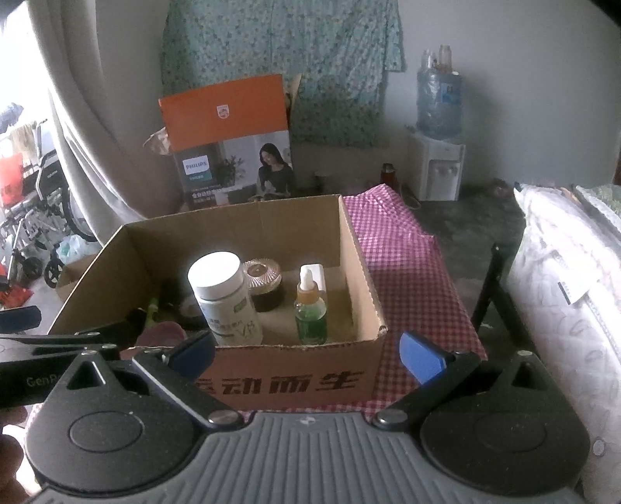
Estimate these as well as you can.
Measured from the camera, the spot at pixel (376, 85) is 1.3 meters away.
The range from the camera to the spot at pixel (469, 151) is 1.5 meters.
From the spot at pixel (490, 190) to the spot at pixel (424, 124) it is 0.7 meters.
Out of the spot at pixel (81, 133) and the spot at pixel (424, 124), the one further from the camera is the spot at pixel (424, 124).
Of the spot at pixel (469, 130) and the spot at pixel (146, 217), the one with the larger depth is the spot at pixel (469, 130).
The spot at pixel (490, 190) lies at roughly 1.5 meters from the camera.
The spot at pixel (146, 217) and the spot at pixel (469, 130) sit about 1.8 meters from each other.
